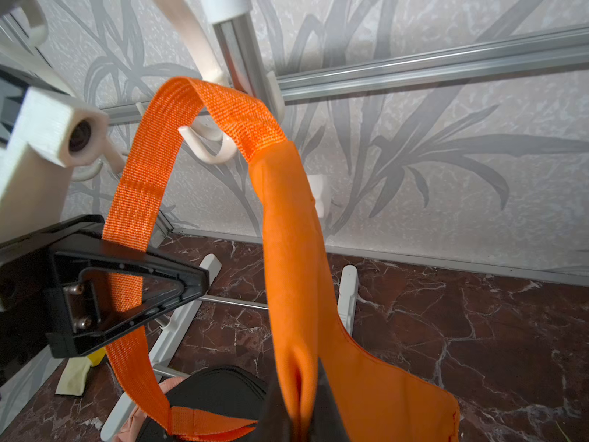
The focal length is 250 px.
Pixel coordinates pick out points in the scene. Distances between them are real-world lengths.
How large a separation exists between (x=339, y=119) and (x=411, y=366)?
0.428 metres

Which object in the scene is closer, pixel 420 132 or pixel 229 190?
pixel 420 132

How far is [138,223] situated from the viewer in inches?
6.34

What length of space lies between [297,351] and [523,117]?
0.467m

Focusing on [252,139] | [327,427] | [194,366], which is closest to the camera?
[327,427]

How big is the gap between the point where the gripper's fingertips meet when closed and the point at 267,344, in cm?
47.3

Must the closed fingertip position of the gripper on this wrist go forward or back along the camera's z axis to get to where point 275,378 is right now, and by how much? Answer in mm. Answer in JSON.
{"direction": "back", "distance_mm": 19}

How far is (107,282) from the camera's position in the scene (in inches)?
6.16

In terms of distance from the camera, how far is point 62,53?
559mm

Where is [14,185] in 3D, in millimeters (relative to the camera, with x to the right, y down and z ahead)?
(-141, -17, 127)

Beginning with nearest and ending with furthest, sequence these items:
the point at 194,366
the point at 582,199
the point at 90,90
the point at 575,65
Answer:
the point at 575,65
the point at 582,199
the point at 194,366
the point at 90,90

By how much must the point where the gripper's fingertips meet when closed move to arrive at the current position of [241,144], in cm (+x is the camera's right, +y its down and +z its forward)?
(-2.8, -8.7, 2.9)

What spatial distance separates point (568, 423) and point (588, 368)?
9.1cm

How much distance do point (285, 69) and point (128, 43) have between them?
0.329m

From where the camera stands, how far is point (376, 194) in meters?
0.528

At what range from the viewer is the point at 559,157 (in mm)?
369

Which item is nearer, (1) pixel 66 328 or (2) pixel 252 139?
(2) pixel 252 139

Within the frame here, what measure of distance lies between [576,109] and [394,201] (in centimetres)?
27.4

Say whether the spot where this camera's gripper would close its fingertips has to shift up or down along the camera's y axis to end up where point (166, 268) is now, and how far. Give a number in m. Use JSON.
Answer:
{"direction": "up", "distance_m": 0.023}

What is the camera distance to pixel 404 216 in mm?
539

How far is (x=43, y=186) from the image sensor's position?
142mm

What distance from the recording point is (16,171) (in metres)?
0.124

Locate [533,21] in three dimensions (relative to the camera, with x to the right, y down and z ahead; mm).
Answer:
(280, -217, 288)

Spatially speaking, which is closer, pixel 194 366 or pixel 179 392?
pixel 179 392

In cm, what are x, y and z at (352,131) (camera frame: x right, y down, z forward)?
(10.6, -15.4, 45.6)

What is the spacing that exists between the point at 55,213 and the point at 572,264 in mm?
759

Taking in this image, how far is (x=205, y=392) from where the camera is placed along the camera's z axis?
424 millimetres
